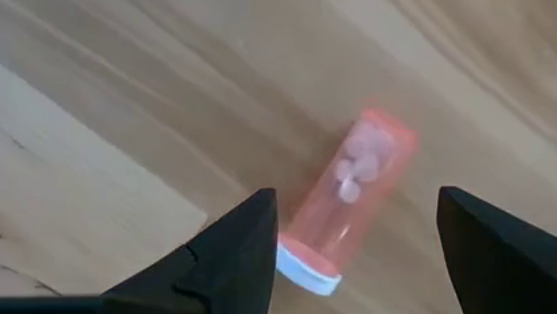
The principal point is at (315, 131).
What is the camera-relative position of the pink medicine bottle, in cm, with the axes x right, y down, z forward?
[-0.1, 4.0, 16.5]
